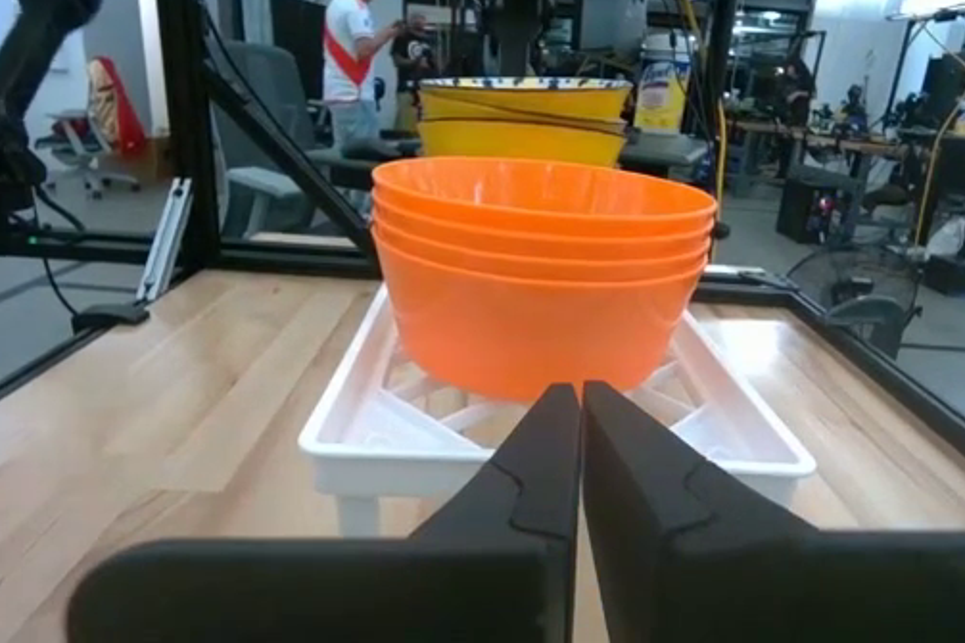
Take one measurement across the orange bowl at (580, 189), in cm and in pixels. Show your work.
True size: about 10.6 cm
Edge pixels: (374, 183), (714, 211)
Apparent size = sqrt((714 - 374)^2 + (211 - 183)^2) = 341 px
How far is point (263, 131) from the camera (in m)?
0.698
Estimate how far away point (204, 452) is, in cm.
40.2
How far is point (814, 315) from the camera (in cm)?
72.7
